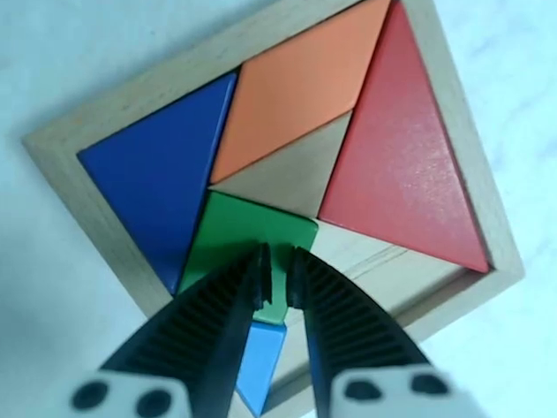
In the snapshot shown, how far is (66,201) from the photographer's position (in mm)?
110

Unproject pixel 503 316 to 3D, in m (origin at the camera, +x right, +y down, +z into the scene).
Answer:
(0.091, 0.044, 0.160)

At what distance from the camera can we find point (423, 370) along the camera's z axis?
76 mm

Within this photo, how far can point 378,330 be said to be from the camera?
0.299 feet

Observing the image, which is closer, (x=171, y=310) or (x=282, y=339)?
(x=171, y=310)

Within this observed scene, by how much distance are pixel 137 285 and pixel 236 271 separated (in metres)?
0.031

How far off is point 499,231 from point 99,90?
0.453 feet

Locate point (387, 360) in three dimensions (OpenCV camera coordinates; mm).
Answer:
(23, 32, 83)

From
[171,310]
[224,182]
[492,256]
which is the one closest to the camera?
[171,310]

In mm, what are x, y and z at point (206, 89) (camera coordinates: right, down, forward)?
(-20, -33, 111)

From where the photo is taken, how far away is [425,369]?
76 mm

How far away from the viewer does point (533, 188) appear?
150 millimetres

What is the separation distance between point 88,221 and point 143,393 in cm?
5.8

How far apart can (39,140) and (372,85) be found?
0.094 metres

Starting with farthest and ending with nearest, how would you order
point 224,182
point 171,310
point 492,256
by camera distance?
point 492,256 → point 224,182 → point 171,310

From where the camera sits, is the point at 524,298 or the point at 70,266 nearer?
the point at 70,266

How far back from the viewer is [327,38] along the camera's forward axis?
11.5 centimetres

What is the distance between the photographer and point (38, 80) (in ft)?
0.367

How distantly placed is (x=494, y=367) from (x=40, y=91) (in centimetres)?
19.2

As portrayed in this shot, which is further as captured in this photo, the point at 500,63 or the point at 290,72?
the point at 500,63

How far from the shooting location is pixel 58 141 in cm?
10.7

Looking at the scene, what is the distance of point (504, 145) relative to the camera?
14.4 cm

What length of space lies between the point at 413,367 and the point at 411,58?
8.9 cm
